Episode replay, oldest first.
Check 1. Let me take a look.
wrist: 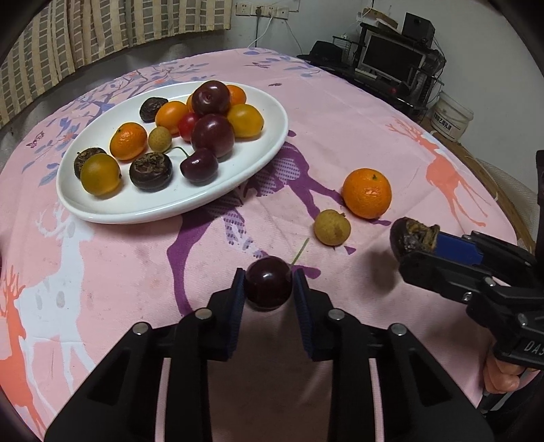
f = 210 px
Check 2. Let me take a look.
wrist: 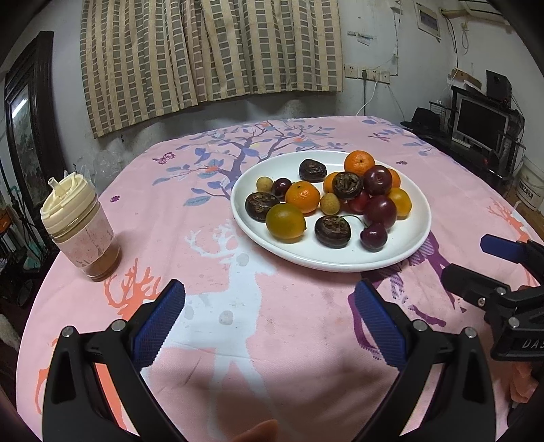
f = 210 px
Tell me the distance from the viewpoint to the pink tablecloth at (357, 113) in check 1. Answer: It's 0.294 m away.
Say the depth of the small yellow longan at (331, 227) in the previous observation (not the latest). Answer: Somewhere near 0.134 m.
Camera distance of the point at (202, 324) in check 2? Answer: 0.159 m or so.
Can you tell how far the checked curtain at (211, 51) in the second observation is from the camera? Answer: Maybe 0.730 m.
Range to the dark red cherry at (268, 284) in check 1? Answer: 0.105 m, roughly.
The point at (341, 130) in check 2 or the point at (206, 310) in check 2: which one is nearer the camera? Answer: The closer one is the point at (206, 310) in check 2.
